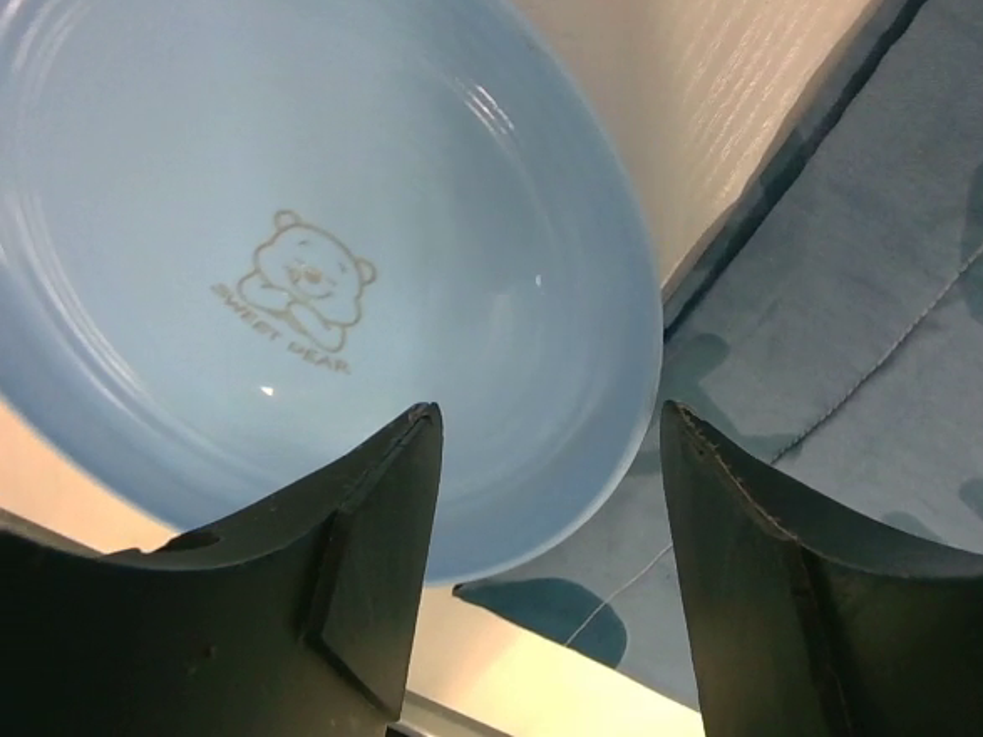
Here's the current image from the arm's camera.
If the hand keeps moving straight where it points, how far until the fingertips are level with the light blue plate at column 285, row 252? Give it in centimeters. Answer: 5.3 centimeters
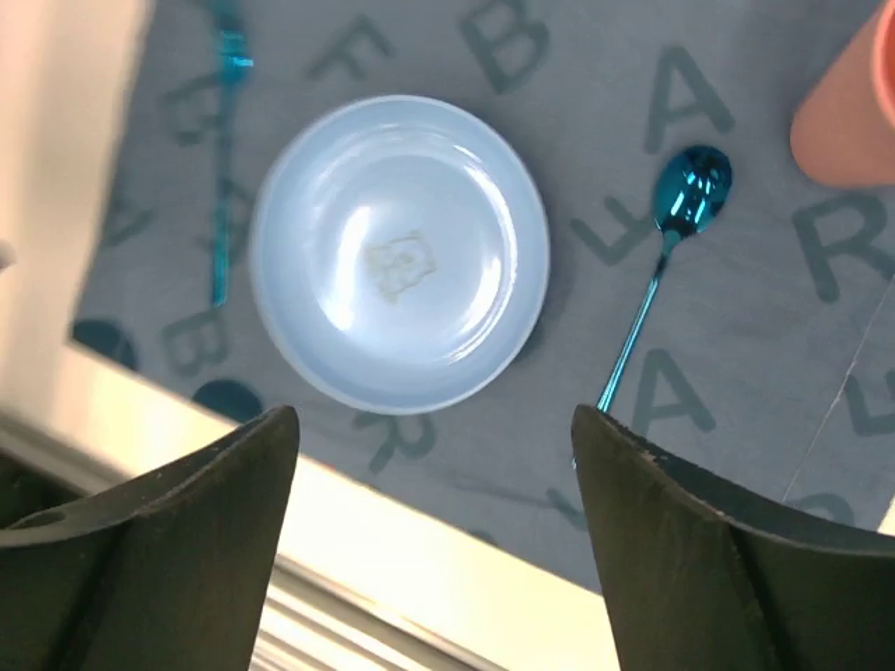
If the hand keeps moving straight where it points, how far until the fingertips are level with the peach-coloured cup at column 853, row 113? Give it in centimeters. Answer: 13.0 centimeters
